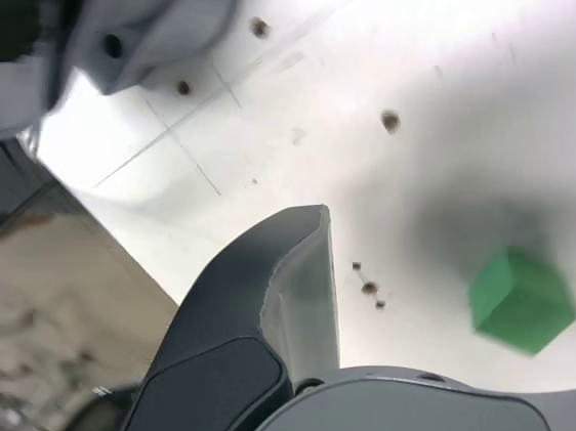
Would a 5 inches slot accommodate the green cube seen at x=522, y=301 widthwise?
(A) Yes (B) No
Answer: (A) Yes
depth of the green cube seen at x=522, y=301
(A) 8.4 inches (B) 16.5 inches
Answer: (A) 8.4 inches
